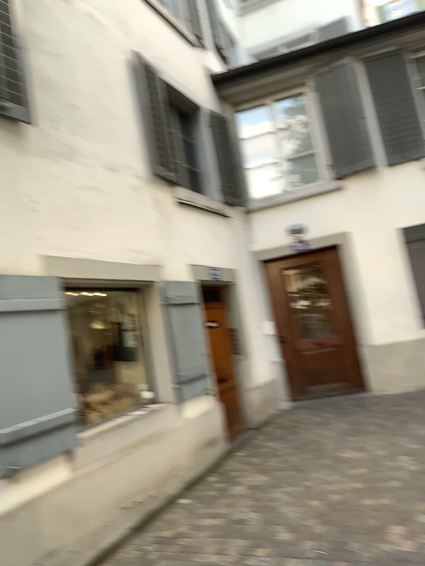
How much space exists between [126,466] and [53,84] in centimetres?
314

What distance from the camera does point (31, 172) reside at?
137 inches

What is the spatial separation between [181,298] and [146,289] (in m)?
0.38

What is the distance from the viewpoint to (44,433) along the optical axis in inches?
120

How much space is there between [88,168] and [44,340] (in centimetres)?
165

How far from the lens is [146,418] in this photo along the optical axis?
13.3 ft

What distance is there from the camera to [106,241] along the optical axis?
13.4 ft

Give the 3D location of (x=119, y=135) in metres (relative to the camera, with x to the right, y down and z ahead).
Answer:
(-0.91, -1.43, 4.61)

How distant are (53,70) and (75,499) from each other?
10.9 feet

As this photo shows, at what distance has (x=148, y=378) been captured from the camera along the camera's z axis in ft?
15.7

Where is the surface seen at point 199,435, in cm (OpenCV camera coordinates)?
(-14, 156, 478)

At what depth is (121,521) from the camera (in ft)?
11.6

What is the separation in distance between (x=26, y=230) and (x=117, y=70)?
7.69 ft

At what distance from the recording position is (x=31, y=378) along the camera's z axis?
3.05 m

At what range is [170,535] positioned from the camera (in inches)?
140

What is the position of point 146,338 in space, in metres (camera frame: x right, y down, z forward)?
(-0.68, 0.57, 4.76)

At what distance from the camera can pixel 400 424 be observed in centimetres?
499

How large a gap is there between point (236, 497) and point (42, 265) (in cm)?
247
